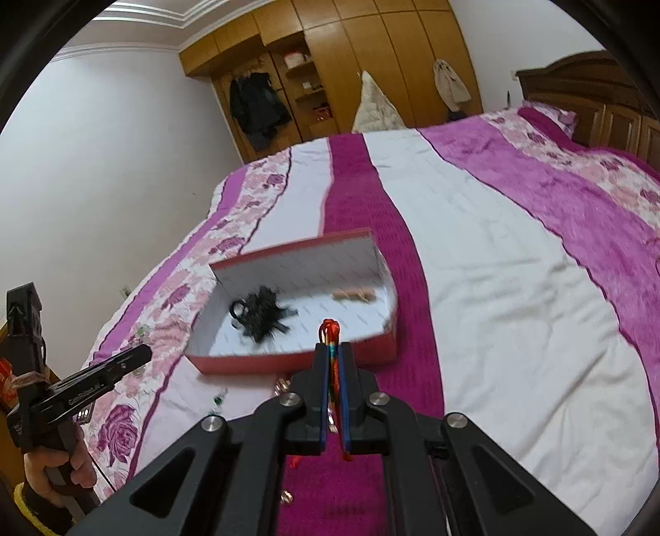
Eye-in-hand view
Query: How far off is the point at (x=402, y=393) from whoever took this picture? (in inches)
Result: 8.9 in
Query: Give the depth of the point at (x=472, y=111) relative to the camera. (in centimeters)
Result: 182.5 cm
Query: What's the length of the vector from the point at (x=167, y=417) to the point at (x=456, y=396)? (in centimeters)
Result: 36.1 cm
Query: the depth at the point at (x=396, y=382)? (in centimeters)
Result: 23.9 cm
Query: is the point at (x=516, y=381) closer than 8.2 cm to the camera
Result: no
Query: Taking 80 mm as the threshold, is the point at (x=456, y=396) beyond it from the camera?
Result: yes
